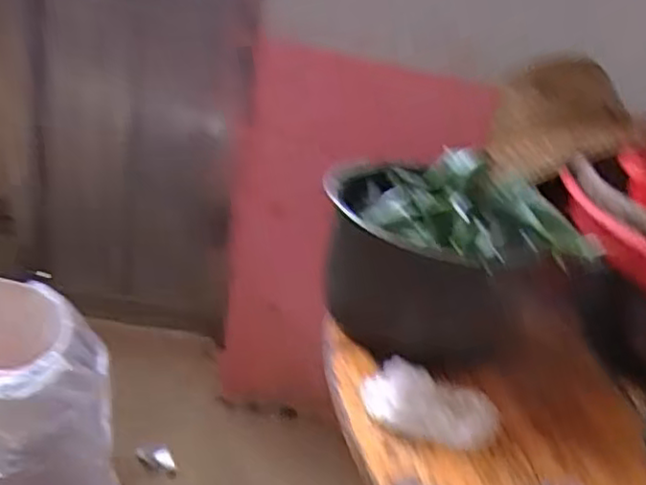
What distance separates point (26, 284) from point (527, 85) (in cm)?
84.9

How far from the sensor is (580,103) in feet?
2.859

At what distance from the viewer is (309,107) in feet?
4.581

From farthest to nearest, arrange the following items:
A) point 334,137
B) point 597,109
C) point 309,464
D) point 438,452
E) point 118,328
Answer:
point 118,328, point 309,464, point 334,137, point 597,109, point 438,452

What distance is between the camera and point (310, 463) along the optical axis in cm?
153.1

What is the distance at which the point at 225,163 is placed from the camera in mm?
1990

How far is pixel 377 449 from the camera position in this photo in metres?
0.563

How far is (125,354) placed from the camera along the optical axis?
159.6cm

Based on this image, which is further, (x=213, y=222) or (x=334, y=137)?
(x=213, y=222)

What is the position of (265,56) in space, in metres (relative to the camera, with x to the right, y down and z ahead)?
(-0.118, -0.386, 1.415)

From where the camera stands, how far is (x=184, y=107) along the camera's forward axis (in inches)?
78.61

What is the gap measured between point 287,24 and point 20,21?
63.8 cm

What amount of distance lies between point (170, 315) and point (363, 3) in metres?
0.915

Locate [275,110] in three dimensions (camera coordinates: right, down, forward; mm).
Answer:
(-100, -286, 1477)

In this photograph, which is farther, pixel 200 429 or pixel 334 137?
pixel 200 429

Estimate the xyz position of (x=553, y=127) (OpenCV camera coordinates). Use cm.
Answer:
(29.5, -14.8, 84.5)

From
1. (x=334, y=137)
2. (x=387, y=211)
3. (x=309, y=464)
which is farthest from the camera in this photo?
(x=309, y=464)

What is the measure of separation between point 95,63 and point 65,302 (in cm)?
79.3

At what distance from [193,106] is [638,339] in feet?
5.261

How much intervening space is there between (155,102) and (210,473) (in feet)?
3.399

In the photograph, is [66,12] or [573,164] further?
[66,12]

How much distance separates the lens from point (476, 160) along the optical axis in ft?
2.247

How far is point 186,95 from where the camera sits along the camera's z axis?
78.90 inches
